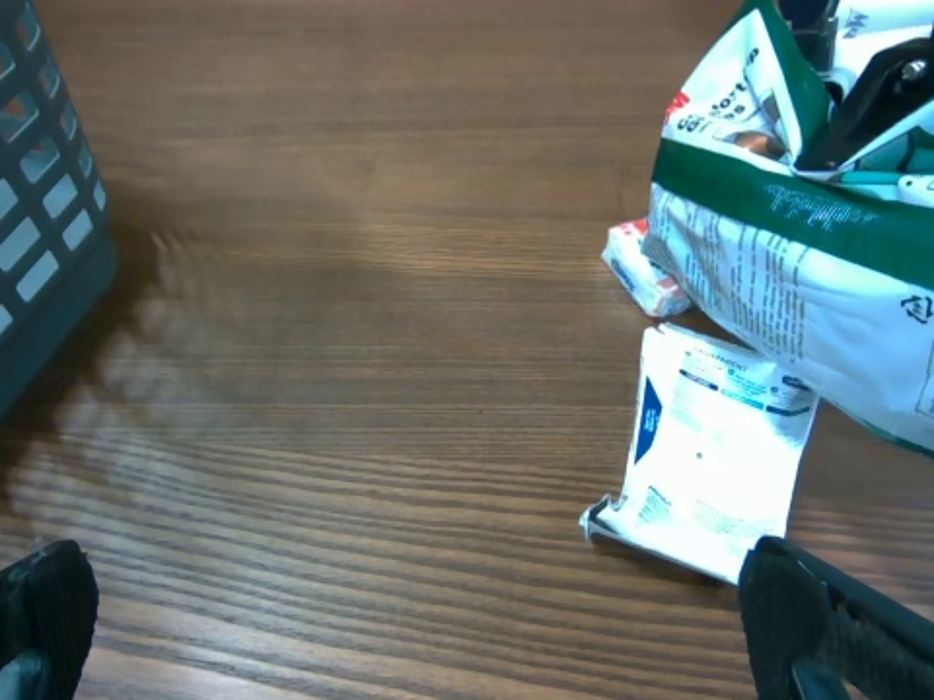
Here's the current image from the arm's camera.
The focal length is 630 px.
> Distance from the end of the fingers to the small white packet at pixel (703, 457), please.
0.213m
